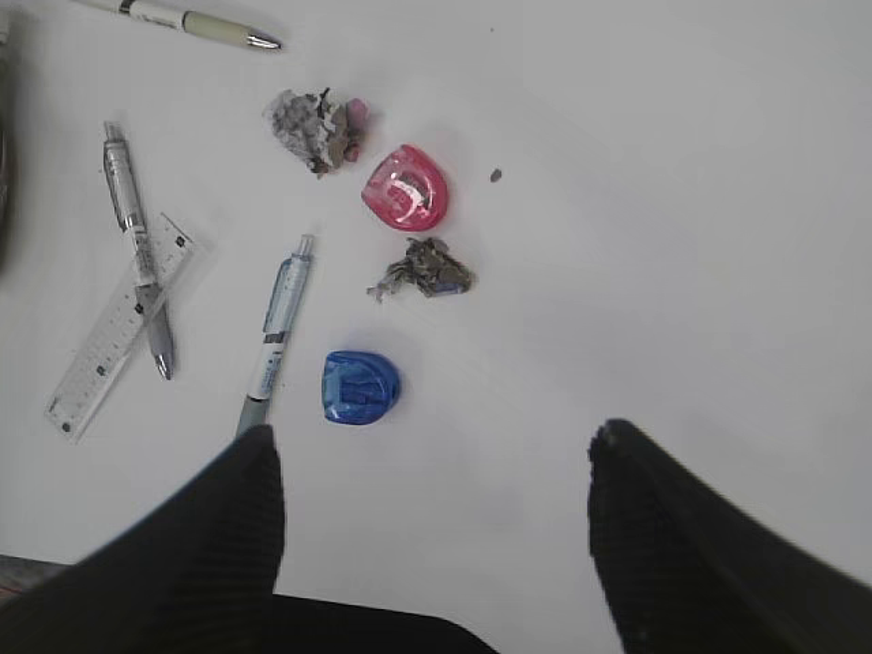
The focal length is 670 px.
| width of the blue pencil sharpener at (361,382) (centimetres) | 4 |
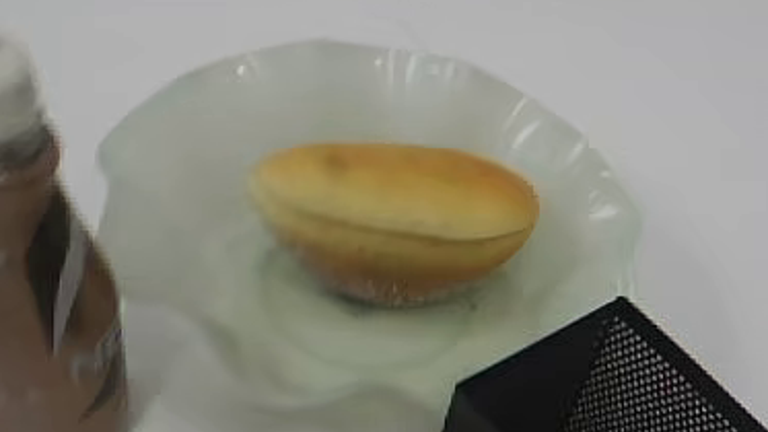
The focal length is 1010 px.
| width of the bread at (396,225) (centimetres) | 7 |
